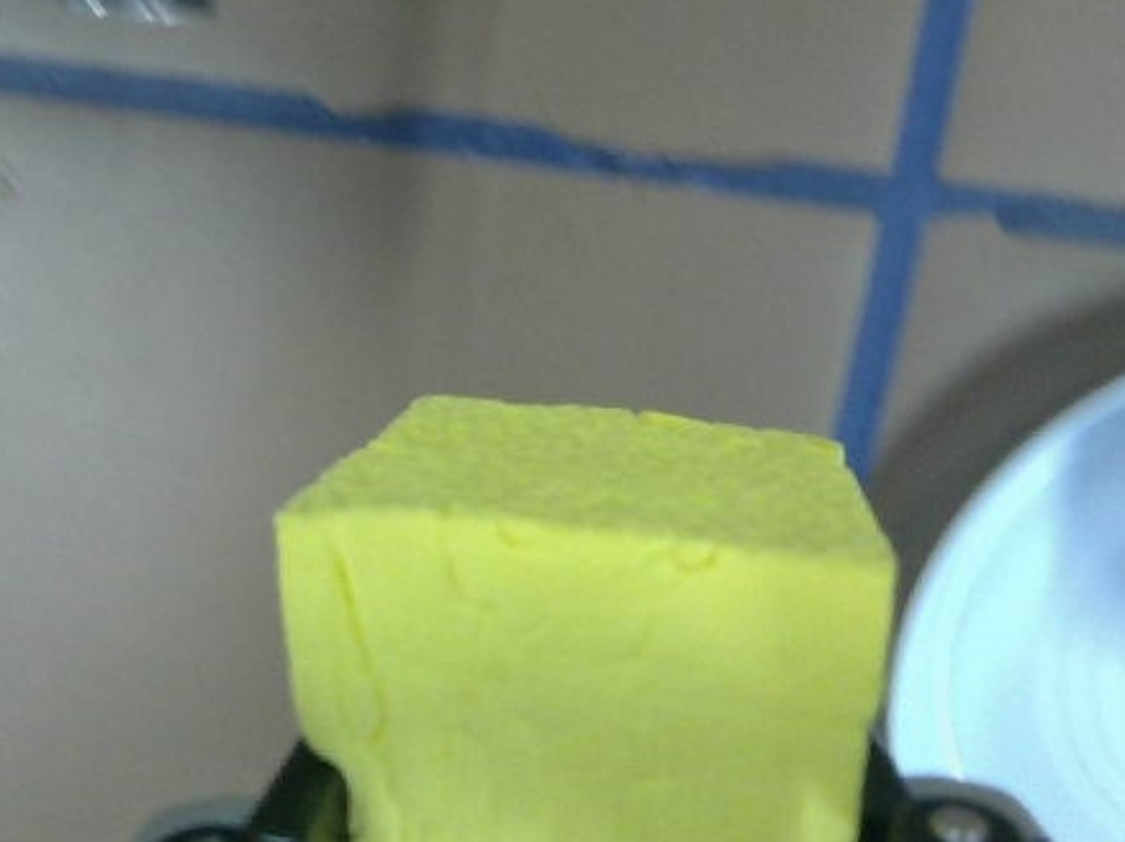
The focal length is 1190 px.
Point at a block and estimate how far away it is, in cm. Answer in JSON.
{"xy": [581, 661], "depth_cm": 11.2}
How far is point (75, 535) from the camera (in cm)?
31.6
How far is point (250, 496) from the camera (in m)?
0.306
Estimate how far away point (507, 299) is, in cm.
28.4
